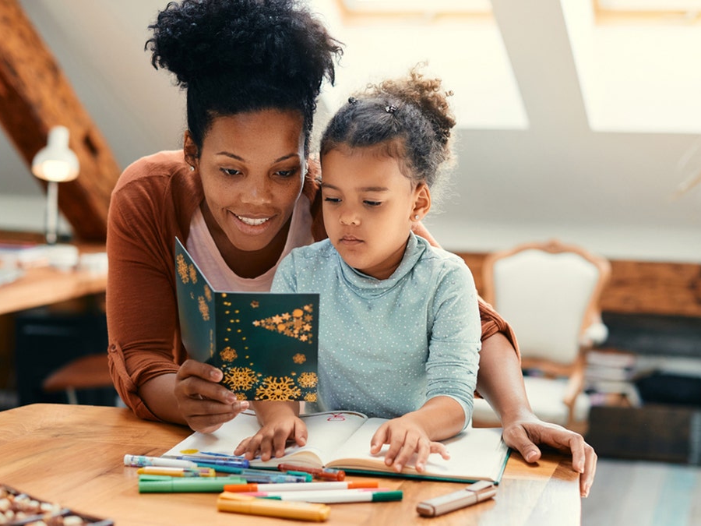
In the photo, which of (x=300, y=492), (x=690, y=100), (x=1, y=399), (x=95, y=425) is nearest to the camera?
(x=300, y=492)

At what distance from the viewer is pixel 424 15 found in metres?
3.67

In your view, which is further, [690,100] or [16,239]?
[16,239]

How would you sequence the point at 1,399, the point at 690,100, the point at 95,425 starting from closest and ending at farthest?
the point at 95,425
the point at 690,100
the point at 1,399

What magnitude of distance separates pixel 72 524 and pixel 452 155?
87 centimetres

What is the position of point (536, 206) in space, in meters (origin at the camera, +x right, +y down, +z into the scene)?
(0.80, -0.24, 4.12)

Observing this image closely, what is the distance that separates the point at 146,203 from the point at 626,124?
2.52m

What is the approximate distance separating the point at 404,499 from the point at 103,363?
2.71 m

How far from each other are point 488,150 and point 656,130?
2.14 ft

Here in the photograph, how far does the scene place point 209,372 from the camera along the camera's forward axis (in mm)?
1187

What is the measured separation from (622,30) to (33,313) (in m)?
2.76

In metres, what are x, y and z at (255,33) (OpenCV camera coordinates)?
(-0.14, -0.33, 1.38)

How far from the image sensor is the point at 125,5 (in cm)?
344

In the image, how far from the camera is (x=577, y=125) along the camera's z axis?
141 inches

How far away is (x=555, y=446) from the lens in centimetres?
123

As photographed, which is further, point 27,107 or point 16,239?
point 16,239

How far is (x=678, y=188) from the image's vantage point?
12.4 ft

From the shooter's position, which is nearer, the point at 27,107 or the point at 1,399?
the point at 27,107

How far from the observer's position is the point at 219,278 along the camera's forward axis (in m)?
1.57

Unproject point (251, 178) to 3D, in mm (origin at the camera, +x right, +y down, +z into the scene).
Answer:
(-144, -122, 1391)

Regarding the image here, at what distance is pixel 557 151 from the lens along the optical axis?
3748 mm

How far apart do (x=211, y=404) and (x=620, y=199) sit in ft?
10.0

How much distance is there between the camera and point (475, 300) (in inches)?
54.6
